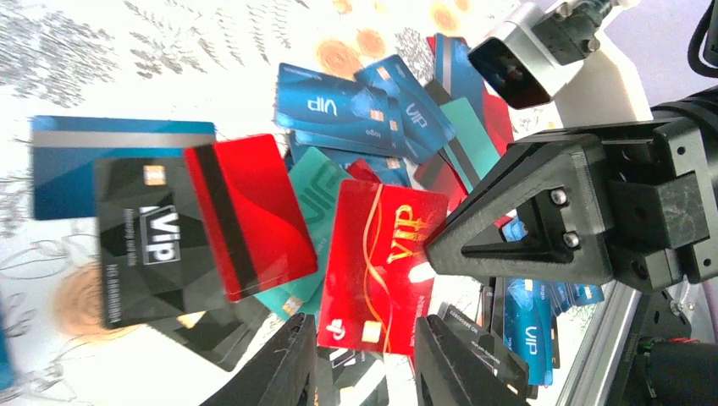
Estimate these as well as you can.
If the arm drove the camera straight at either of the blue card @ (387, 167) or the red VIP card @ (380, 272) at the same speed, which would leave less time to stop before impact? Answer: the red VIP card
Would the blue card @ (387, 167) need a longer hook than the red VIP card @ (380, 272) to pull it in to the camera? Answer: yes
